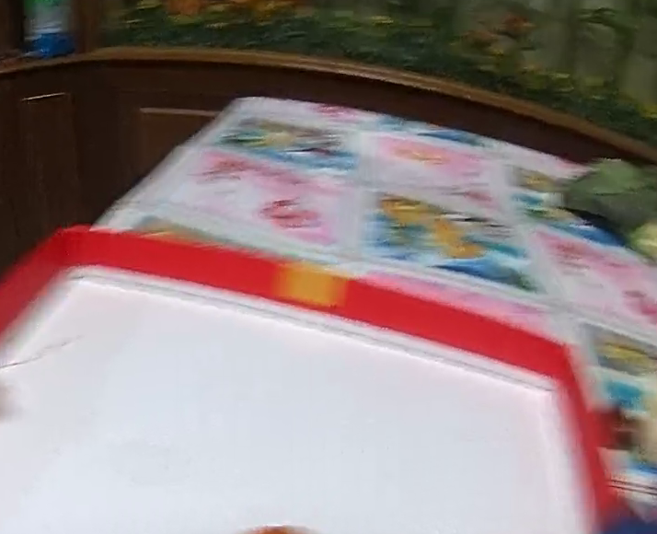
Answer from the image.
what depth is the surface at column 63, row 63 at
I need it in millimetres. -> 1246
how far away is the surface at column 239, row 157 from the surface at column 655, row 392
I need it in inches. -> 14.3
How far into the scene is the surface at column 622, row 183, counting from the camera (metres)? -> 0.511
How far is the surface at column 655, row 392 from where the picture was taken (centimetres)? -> 29.8
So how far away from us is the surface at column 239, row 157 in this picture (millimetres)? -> 482
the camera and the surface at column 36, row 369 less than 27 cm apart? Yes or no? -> yes
